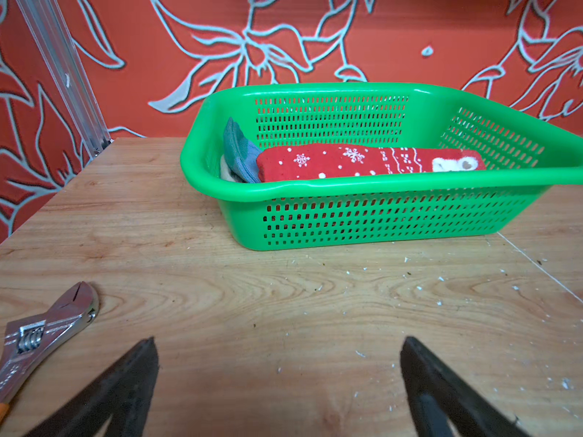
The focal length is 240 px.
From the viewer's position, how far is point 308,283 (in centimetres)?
22.8

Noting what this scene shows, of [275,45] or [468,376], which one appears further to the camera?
[275,45]

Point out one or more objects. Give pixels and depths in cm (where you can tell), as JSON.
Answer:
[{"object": "blue sock", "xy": [241, 154]}, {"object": "adjustable wrench", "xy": [34, 340], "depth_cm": 16.3}, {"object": "red snowflake sock", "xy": [356, 162], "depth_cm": 24.5}]

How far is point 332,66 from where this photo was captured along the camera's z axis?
0.440 metres

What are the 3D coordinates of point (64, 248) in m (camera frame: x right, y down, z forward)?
(-0.235, 0.029, 0.239)

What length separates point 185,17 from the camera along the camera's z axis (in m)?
0.374

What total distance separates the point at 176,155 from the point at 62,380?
316mm

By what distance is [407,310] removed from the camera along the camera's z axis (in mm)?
214

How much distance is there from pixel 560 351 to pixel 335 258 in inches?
6.81

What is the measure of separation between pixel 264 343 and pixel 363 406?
7.4cm

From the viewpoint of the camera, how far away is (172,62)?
408 mm

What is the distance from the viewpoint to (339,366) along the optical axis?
179 mm

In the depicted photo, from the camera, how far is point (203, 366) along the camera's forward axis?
0.171 m

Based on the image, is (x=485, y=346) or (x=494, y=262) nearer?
(x=485, y=346)

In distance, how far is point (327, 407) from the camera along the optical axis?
160 millimetres

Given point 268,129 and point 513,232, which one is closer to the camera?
point 513,232

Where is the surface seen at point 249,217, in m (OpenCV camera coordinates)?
(-0.036, -0.001, 0.204)

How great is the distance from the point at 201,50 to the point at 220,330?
0.424 m
